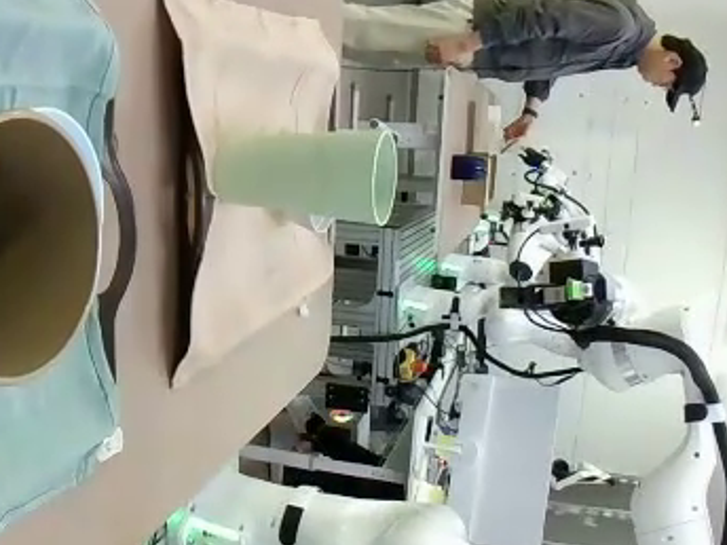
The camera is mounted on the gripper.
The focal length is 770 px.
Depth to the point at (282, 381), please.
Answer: 0.98 metres.
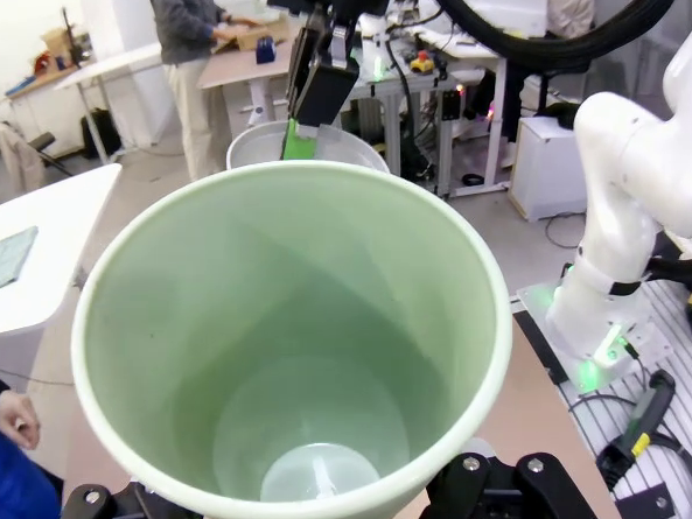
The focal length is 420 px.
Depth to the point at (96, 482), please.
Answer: 0.38 metres.
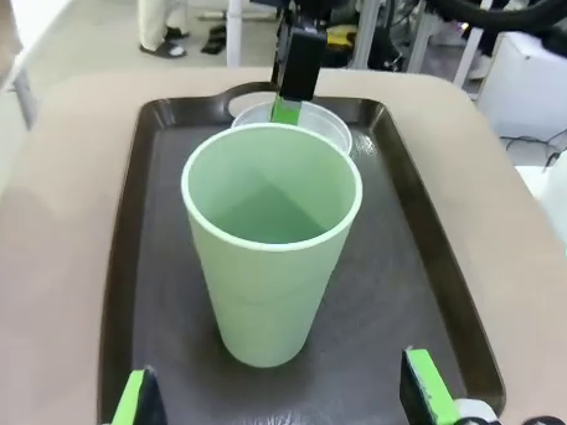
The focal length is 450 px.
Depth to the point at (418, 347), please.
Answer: 0.34 metres.
